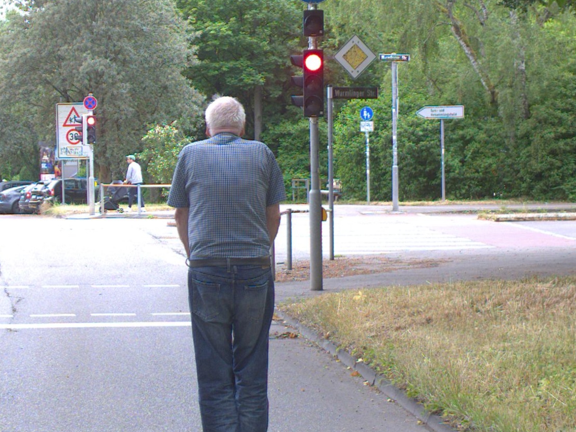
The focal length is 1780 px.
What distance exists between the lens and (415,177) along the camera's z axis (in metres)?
55.9

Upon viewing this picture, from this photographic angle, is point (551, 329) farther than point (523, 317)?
No

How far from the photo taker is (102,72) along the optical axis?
60.9 m

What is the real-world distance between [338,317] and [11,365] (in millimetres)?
3392

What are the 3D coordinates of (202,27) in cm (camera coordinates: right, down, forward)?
(-319, -695, 6622)

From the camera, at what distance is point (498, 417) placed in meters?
9.78

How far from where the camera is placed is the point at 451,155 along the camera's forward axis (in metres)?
54.5

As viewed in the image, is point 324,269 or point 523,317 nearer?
point 523,317

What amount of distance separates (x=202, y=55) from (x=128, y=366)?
4793 centimetres

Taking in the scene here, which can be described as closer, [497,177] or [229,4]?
[497,177]

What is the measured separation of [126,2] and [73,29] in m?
4.32

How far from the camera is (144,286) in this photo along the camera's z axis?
81.5 ft

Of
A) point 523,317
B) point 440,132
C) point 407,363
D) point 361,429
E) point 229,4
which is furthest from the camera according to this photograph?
point 229,4

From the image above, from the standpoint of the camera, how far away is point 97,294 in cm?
2360

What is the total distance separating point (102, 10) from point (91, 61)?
1.81 meters

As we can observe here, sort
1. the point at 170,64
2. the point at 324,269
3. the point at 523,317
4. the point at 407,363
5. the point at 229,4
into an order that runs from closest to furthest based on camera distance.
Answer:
the point at 407,363, the point at 523,317, the point at 324,269, the point at 170,64, the point at 229,4

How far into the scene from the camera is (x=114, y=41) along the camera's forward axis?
202 feet

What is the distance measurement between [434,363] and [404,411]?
0.56m

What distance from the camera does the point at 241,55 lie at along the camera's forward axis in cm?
7268

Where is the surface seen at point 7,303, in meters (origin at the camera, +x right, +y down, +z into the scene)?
(-3.45, 1.07, 21.81)

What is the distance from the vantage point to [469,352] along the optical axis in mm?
12920

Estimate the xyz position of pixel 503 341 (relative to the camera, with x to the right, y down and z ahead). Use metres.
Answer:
(1.58, 0.91, 13.16)

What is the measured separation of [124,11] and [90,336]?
149 ft
